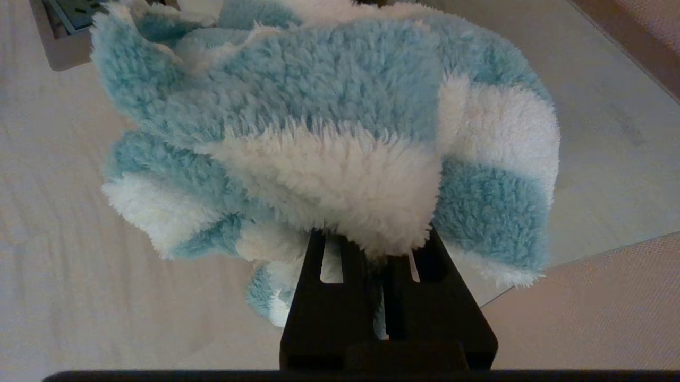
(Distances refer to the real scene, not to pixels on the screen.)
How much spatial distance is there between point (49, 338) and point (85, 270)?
1.91 inches

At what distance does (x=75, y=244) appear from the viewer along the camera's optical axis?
0.26 metres

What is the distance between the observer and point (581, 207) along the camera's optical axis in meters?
0.19

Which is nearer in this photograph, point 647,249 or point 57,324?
point 647,249

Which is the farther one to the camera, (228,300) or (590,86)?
(228,300)

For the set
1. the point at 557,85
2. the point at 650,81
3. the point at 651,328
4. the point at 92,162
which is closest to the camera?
the point at 650,81

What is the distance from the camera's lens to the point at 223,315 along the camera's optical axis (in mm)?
245

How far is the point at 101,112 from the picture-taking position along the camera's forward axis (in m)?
0.31

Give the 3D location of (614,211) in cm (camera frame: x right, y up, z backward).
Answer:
(13.9, -0.9, -17.2)

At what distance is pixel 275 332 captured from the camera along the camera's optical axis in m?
0.24

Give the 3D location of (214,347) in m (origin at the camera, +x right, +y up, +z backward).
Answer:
(-0.088, -0.107, -0.237)

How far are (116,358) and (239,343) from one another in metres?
0.09

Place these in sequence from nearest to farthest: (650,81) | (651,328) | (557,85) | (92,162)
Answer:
(650,81), (557,85), (651,328), (92,162)

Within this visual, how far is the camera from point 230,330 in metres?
0.24

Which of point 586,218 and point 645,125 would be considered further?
point 586,218

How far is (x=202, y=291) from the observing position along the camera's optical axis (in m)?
0.25

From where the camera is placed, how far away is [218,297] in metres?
0.25

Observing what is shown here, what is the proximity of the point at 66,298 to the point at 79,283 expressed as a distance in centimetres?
1.3

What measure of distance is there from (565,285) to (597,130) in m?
0.15

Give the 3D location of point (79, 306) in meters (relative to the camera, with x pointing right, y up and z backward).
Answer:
(-0.190, -0.082, -0.246)

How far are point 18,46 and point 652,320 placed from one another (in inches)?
22.39

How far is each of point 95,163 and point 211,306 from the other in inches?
6.42

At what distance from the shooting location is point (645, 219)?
0.528 feet
